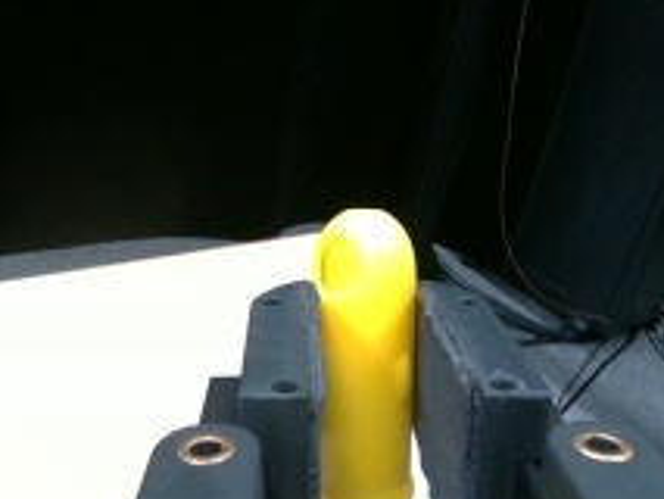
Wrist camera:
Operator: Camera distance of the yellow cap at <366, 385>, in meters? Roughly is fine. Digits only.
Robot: 0.10
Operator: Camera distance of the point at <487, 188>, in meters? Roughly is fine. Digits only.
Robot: 1.74
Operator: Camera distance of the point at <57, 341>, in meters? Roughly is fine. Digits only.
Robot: 0.53
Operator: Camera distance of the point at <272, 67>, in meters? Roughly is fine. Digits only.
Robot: 1.42
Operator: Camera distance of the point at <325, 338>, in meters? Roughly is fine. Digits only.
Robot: 0.10
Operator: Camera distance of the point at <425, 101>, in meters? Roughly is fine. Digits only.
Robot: 1.62
